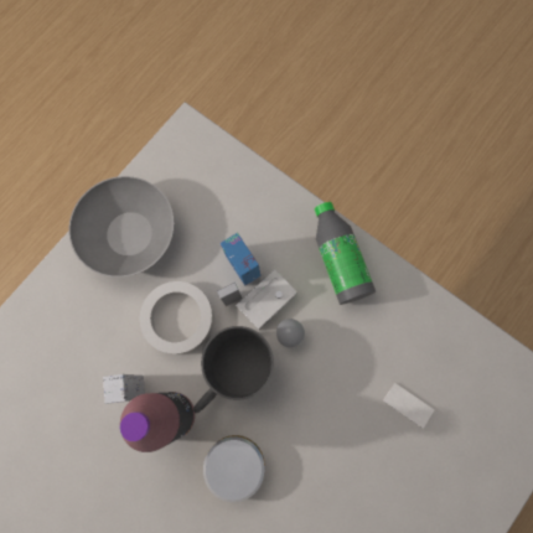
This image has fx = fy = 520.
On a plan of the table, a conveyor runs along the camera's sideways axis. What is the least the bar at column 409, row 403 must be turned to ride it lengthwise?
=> Approx. 35 degrees.
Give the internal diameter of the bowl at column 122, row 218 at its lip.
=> Approx. 15.6 centimeters.
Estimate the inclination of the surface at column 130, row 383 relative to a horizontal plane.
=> Approx. 90 degrees.
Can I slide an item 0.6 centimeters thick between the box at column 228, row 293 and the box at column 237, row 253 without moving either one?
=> Yep.
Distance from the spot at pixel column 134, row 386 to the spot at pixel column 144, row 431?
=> Approx. 17.1 centimeters.
